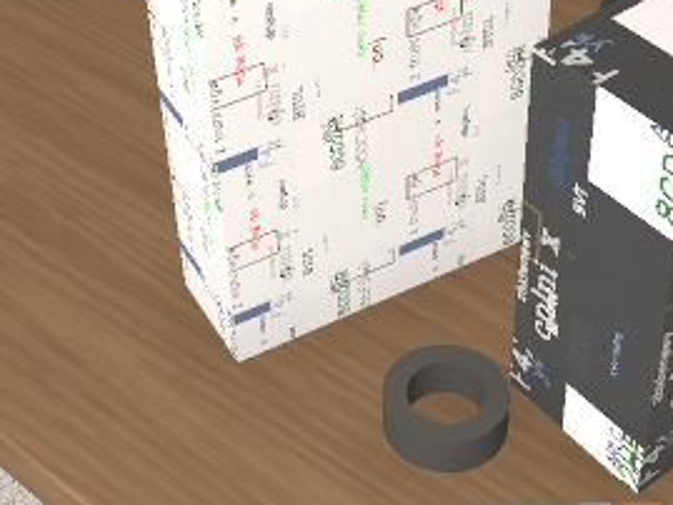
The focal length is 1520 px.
Which lies at a shorter distance from the camera: the box near column 661, row 218 or the point at column 36, row 461?
Answer:
The box near column 661, row 218.
Tell me how far into the scene the point at column 88, row 373 sits, measured from the camera. (in mm) A rough figure will do.
Answer:
668 mm.
What's the z-distance of the point at column 616, row 108 from the camera in mm? A rough figure will do.
Answer:
509 mm.
How far does the camera sit from the point at column 241, row 91 in mm? A rough figure will do.
Answer:
569 mm.
